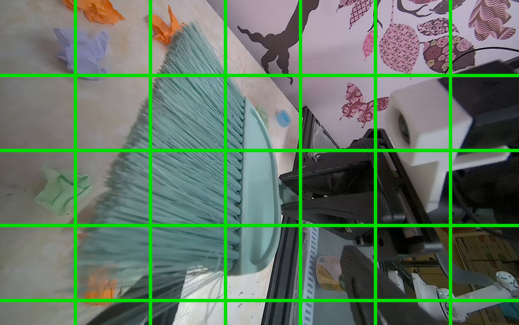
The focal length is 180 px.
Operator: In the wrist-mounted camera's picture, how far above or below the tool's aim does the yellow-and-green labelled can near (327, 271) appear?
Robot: 0.298 metres down
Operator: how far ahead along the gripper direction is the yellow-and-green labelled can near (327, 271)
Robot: About 0.182 metres
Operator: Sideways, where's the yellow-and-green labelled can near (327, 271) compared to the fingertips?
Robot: 0.145 metres to the right
